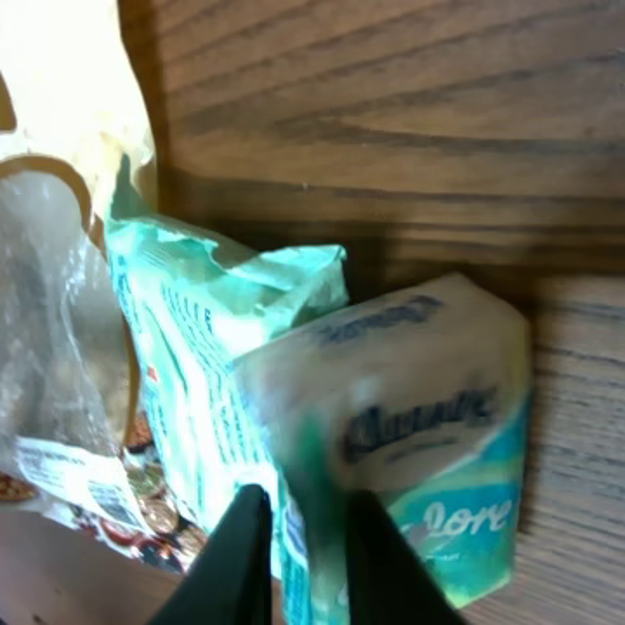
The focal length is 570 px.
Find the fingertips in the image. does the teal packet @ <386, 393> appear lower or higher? In the image, the teal packet @ <386, 393> appears higher than the fingertips.
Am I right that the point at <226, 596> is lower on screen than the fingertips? Yes.
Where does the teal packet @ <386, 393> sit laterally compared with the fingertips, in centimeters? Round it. In the left-right direction, the teal packet @ <386, 393> is displaced from the claw by 1 cm to the right.
